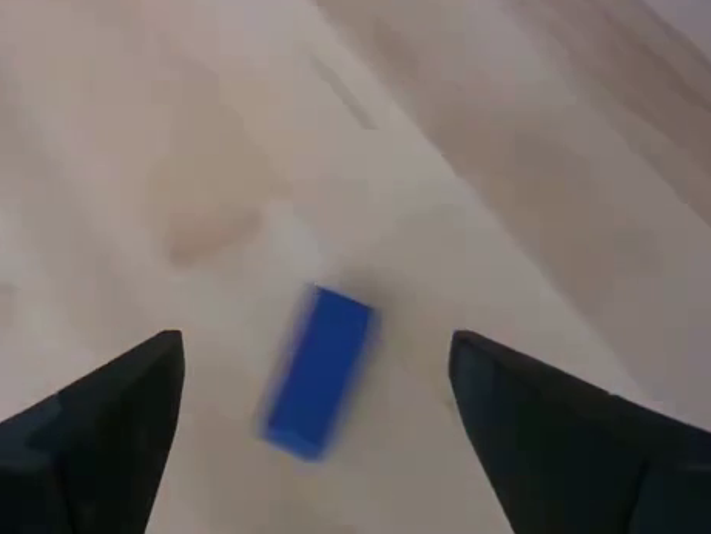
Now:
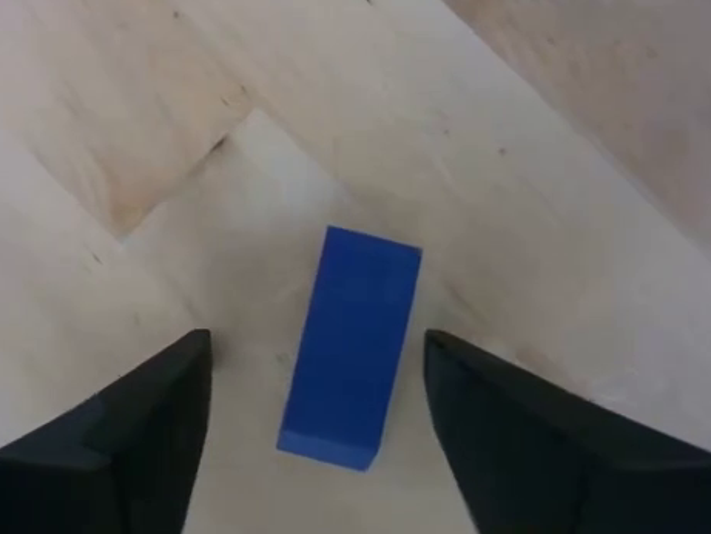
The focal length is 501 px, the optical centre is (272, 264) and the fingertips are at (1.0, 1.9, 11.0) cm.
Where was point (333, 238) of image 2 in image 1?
[313, 292]
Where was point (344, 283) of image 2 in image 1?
[317, 324]
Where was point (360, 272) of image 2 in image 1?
[331, 318]
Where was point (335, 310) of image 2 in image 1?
[308, 342]
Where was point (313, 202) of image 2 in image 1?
[309, 265]
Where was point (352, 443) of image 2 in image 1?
[308, 439]
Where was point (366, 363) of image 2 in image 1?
[323, 380]
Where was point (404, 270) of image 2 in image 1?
[360, 320]
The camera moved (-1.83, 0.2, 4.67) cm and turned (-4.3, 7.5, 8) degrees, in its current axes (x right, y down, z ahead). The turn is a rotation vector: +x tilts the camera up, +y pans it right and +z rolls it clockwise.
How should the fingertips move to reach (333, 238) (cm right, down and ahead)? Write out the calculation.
Same point in image 1: (313, 292)
Lens distortion: small
Without the rotation = (313, 292) rotated by (4.3, -7.5, -8) degrees = (248, 253)
Parallax in x = 248 − 333 = -85 px
Pixels from centre = 248 − 272 = -24 px
Depth = (focal length × move right − pixels from centre × move ahead) / parallax = (501 × (-1.83) − (-24) × 4.67) / (-85) = (-916.83 − (-112.08)) / (-85) = -804.75 / (-85) = 9.5 cm
Right of the camera = (x − centre x) × depth / focal length = (333 − 272) × 9.5 / 501 = 1.2 cm
Down from the camera = (y − centre y) × depth / focal length = (238 − 264) × 9.5 / 501 = -0.5 cm
From the fingertips = (right, down, depth) − fingertips = (1.2, -0.5, 9.5) − (1.0, 1.9, 11.0) = (0.2, -2.4, -1.5) cm
Between the fingers? no
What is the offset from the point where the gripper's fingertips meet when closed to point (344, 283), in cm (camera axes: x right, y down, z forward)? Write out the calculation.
Same point in image 1: (317, 324)
Lens distortion: small
Without the rotation = (317, 324) rotated by (4.3, -7.5, -8) degrees = (257, 284)
Parallax in x = 257 − 344 = -87 px
Pixels from centre = 257 − 272 = -15 px
Depth = (focal length × move right − pixels from centre × move ahead) / parallax = (501 × (-1.83) − (-15) × 4.67) / (-87) = (-916.83 − (-70.05)) / (-87) = -846.78 / (-87) = 9.7 cm
Right of the camera = (x − centre x) × depth / focal length = (344 − 272) × 9.7 / 501 = 1.4 cm
Down from the camera = (y − centre y) × depth / focal length = (283 − 264) × 9.7 / 501 = 0.4 cm
From the fingertips = (right, down, depth) − fingertips = (1.4, 0.4, 9.7) − (1.0, 1.9, 11.0) = (0.4, -1.5, -1.3) cm
Between the fingers? no
